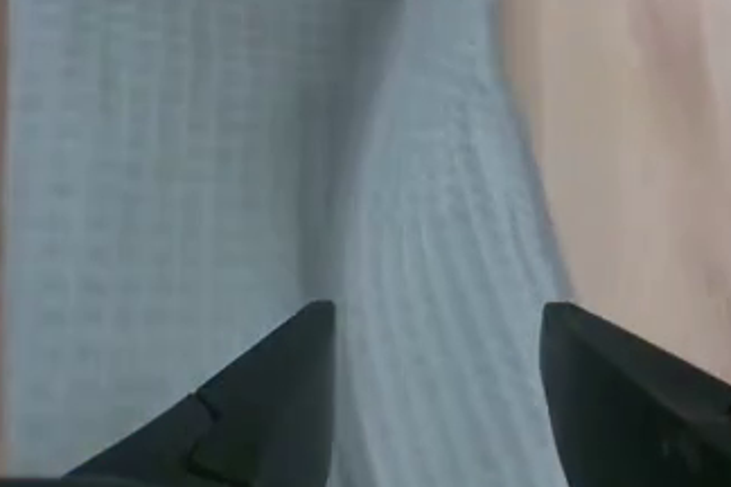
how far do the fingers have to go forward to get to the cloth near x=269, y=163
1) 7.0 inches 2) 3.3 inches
2
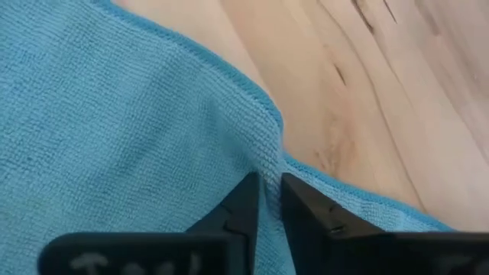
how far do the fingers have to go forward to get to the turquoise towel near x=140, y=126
0.3 inches
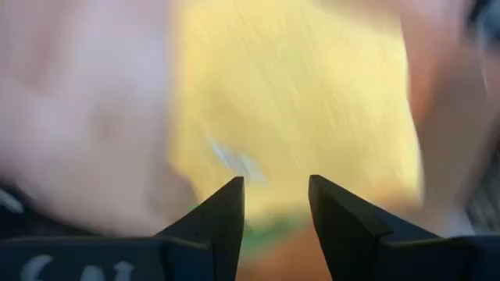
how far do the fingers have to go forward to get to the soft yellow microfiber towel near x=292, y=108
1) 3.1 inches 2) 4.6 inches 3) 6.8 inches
2
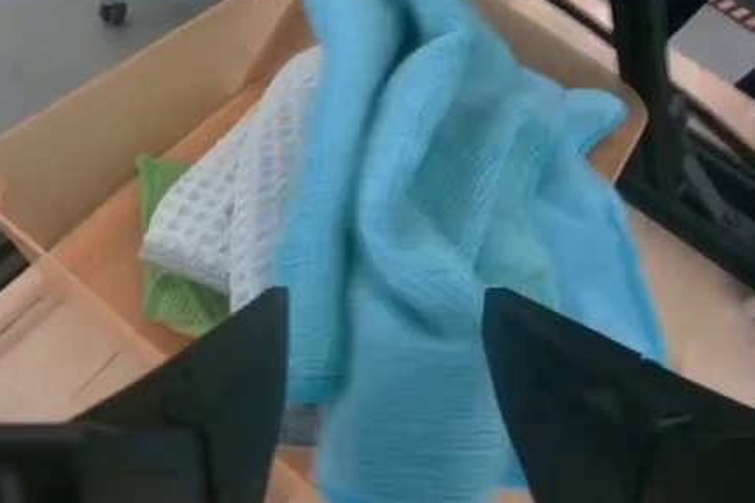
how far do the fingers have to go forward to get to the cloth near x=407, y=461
0.2 inches
